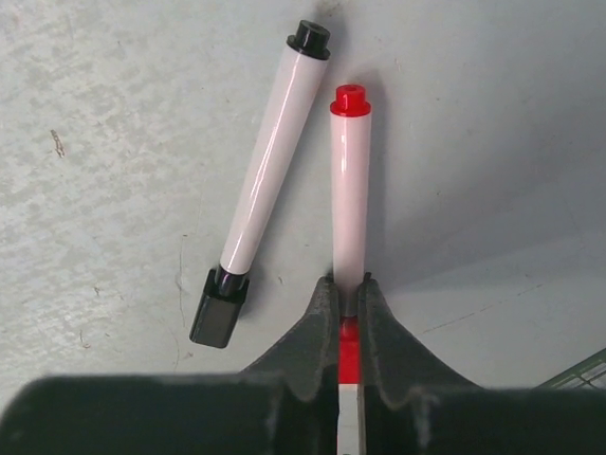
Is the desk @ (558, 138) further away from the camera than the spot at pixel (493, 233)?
no
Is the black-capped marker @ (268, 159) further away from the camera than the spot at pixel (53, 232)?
no
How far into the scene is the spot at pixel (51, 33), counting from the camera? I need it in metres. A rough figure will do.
That's 0.11 metres.
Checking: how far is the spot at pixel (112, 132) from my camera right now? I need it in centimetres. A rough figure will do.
Its depth is about 12 centimetres.
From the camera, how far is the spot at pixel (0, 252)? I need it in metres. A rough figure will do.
Estimated at 0.15 metres.
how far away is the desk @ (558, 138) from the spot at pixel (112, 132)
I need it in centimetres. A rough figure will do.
Roughly 12 centimetres.
